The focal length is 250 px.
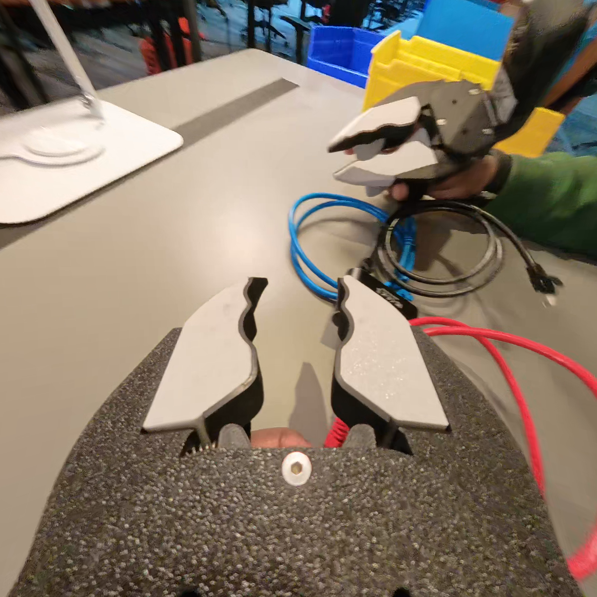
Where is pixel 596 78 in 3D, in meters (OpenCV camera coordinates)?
(0.927, -0.684, 0.780)

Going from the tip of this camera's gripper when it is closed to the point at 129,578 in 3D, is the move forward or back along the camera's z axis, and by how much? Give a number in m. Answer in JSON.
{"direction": "back", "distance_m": 0.106}

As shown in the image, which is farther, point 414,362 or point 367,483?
point 414,362

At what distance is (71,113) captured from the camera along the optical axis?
32.2cm

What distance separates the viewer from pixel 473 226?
1.121 ft

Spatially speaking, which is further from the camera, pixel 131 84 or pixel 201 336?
pixel 131 84

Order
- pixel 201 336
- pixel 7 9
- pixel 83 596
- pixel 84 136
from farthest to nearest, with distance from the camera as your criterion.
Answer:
pixel 7 9 > pixel 84 136 > pixel 201 336 > pixel 83 596

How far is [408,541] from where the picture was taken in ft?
0.134

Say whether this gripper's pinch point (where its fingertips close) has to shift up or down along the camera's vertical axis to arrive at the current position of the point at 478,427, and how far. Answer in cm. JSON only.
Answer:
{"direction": "down", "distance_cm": 4.1}

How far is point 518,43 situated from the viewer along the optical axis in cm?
17.3

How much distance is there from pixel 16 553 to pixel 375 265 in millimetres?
307

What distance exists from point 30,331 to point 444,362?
25.4 cm

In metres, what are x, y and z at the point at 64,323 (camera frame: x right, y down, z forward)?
(-0.171, 0.018, 0.184)

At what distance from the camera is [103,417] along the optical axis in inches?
2.46

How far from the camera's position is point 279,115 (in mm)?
433

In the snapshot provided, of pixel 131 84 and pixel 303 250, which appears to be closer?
pixel 303 250

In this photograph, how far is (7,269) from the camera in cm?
19.9

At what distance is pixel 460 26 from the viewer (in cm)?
67.0

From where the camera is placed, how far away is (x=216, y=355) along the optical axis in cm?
8.0

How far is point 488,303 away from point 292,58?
4.271 meters

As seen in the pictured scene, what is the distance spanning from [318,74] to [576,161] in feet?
1.802

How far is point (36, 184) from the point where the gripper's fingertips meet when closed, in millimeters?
298

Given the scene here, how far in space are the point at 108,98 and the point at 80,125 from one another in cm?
10.7

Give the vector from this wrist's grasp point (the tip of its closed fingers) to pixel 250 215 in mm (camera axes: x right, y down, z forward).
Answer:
(-54, -84, 138)

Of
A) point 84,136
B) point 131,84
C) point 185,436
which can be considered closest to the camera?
point 185,436

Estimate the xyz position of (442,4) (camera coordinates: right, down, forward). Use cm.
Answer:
(38.8, -79.3, 67.5)

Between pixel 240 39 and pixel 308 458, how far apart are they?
502.7cm
